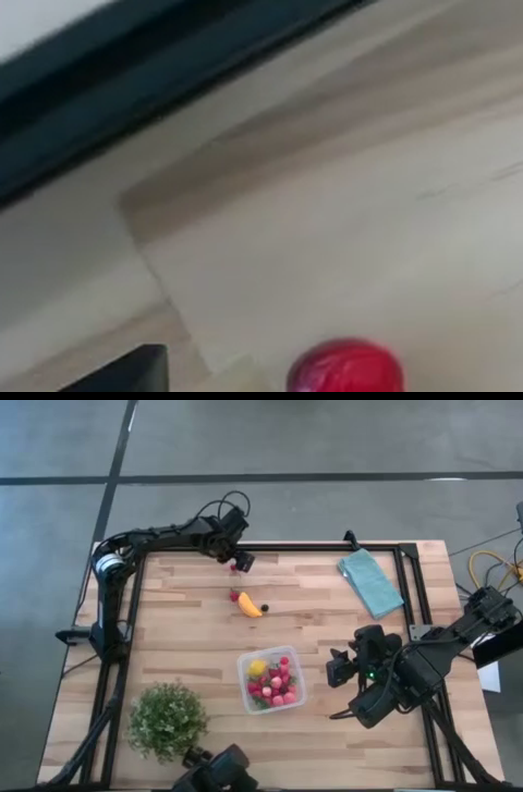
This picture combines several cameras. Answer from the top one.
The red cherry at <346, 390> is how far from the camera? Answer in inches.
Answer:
Depth: 4.7 inches.
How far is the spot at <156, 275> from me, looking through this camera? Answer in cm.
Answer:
Roughly 14.1 centimetres.
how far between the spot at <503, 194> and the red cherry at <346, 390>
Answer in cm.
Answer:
Close to 5.8 centimetres.
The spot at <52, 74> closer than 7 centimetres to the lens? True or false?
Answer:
false
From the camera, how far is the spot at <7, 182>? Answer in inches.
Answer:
It's about 5.0 inches away.
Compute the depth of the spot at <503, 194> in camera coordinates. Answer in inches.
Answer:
Approximately 5.6 inches.
